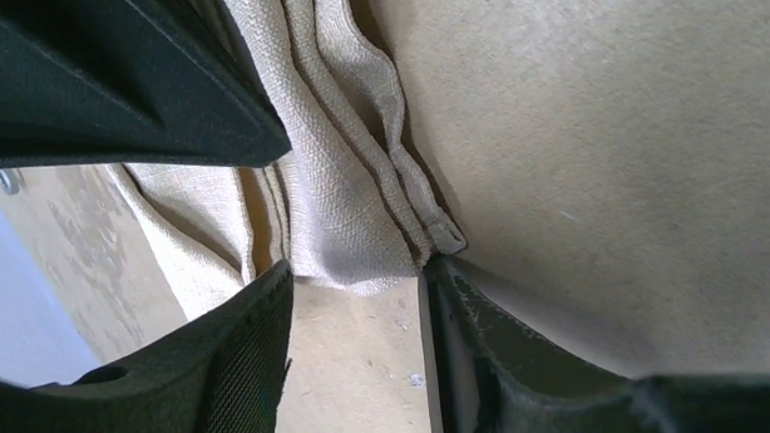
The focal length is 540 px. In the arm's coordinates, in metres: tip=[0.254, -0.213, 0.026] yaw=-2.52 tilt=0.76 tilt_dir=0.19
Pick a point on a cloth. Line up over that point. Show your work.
Cloth: at (335, 211)
Where the gripper would land: (373, 264)
Offset right in the picture: about -0.010 m
Offset up in the picture: about 0.016 m
Picture right, in the arm's axes = (cos(yaw), sin(yaw)) = (cos(-2.52), sin(-2.52)) = (-0.813, -0.582)
Picture up, in the arm's axes = (-sin(yaw), cos(yaw)) = (0.582, -0.813)
Move = offset right * picture right + offset up * picture up = -0.010 * (-0.813, -0.582) + 0.016 * (0.582, -0.813) = (0.017, -0.007) m
New position = tip + move = (0.254, -0.213) + (0.017, -0.007) = (0.271, -0.220) m
Distance to move = sqrt(0.017^2 + (-0.007)^2) = 0.018 m
Lined up to begin with (within 0.02 m)? 0.018 < 0.02, so yes
